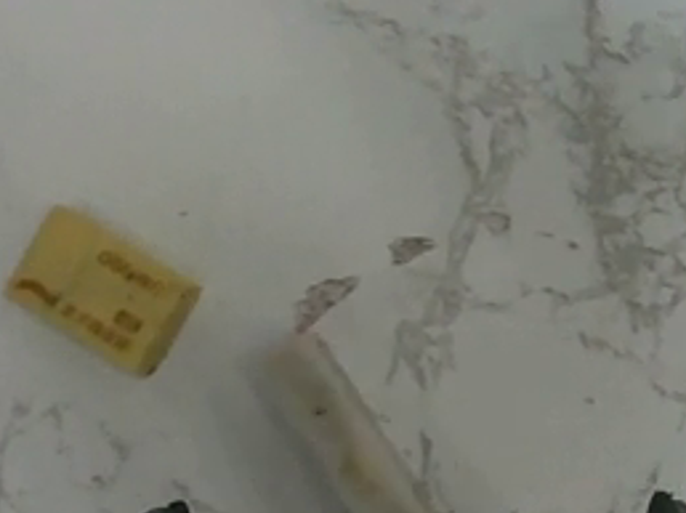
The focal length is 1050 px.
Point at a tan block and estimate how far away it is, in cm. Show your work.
Pixel: (102, 288)
Opposite edges: (30, 244), (177, 335)
Span in pixels = sqrt((177 - 30)^2 + (335 - 244)^2) = 173 px
Physical span ≈ 3.4 cm
Depth = focal length * physical span / span in pixels = 1050 * 3.4 / 173 = 20.6 cm
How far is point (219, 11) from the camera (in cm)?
21.8
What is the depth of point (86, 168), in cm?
22.0
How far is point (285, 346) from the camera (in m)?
0.197
